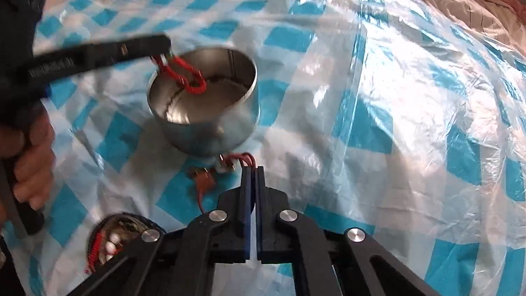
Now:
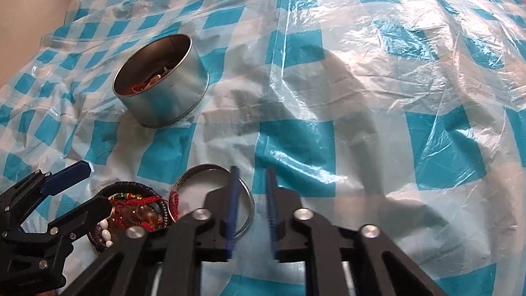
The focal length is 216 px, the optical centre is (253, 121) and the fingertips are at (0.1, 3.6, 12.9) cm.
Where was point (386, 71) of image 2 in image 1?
[439, 193]
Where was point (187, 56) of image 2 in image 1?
[250, 92]
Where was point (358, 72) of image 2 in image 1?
[416, 186]
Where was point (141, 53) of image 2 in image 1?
[190, 58]
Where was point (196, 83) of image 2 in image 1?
[246, 118]
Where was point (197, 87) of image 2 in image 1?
[246, 124]
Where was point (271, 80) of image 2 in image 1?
[334, 162]
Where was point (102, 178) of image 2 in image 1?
[113, 188]
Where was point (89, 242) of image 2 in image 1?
[87, 262]
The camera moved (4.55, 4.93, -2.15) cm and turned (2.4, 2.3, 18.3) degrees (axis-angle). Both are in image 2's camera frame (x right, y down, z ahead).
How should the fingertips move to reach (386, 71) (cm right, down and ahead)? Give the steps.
Same point in image 1: (439, 193)
Lens distortion: too large to triangulate
Depth ≈ 13.8 cm
Right of the camera ≈ 10.2 cm
Down from the camera ≈ -3.8 cm
Offset = (right, down, depth) − fingertips = (10.2, -3.8, 13.8) − (0.1, 3.6, 12.9) = (10.1, -7.4, 0.9) cm
Between the fingers? no
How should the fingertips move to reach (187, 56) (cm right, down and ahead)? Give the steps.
Same point in image 1: (250, 92)
Lens distortion: too large to triangulate
Depth ≈ 18.5 cm
Right of the camera ≈ -6.0 cm
Down from the camera ≈ -6.0 cm
Offset = (right, down, depth) − fingertips = (-6.0, -6.0, 18.5) − (0.1, 3.6, 12.9) = (-6.1, -9.6, 5.6) cm
Between the fingers? no
